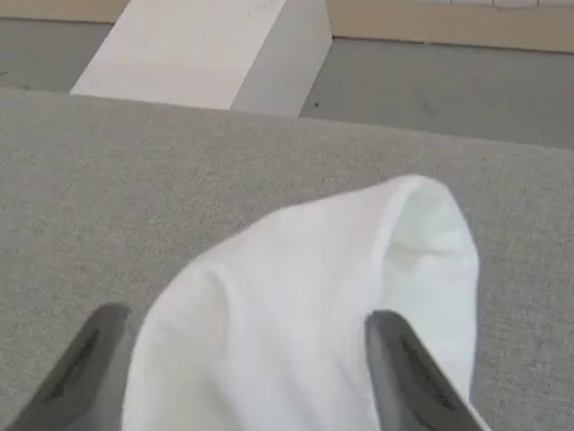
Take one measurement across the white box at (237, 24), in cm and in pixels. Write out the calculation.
Physical size ≈ 27.9 cm
Endpoints: (122, 14), (330, 33)
Apparent size = √((330 - 122)² + (33 - 14)²) = 209 px
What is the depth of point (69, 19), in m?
1.057
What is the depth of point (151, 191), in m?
0.295
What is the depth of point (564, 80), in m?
0.698
